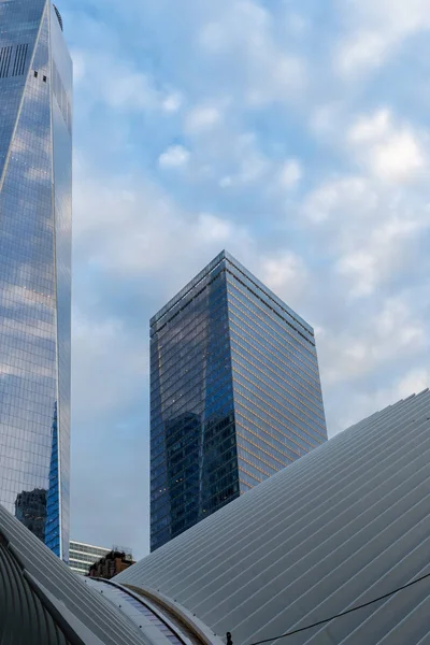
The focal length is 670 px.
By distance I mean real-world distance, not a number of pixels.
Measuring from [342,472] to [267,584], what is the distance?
1009 centimetres

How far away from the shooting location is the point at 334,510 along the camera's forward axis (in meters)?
28.5

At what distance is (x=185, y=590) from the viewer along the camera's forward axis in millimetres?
27609

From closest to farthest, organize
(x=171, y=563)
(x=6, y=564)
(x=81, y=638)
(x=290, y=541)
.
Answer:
(x=81, y=638) < (x=6, y=564) < (x=290, y=541) < (x=171, y=563)

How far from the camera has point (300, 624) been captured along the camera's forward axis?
69.1 ft

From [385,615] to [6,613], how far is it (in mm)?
10623

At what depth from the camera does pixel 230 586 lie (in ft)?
85.3

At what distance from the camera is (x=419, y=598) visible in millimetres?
19234

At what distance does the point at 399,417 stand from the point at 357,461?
709 cm

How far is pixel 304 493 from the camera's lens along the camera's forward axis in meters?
33.1

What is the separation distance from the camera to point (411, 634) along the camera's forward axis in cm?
1777

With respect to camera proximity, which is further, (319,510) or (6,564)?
(319,510)

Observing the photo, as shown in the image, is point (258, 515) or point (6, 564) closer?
point (6, 564)

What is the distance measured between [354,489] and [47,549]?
1342cm

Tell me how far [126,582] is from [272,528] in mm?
8608

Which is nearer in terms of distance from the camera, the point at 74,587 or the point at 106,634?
the point at 106,634

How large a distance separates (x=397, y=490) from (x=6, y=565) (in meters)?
16.4

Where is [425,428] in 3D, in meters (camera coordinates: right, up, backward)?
(10.94, -5.51, -34.62)

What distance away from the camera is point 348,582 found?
72.1 ft

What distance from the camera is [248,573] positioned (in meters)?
26.4

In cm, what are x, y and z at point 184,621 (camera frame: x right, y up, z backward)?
(-114, -1111, -2470)

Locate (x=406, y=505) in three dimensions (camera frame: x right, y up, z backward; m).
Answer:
(7.35, -7.02, -25.50)

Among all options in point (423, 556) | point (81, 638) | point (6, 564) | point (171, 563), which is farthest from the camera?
point (171, 563)
